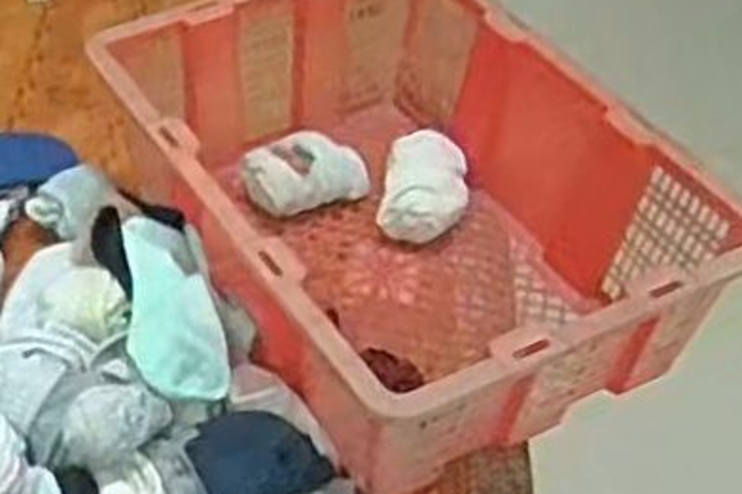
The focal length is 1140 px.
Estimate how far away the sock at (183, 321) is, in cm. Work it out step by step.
Endpoints: (164, 224), (173, 401)
Real span ~ 13.8 cm
Span in the image = sqrt((173 - 164)**2 + (401 - 224)**2) = 177 px
Depth = focal length * real span / span in the image = 1140 * 13.8 / 177 = 88.9 cm
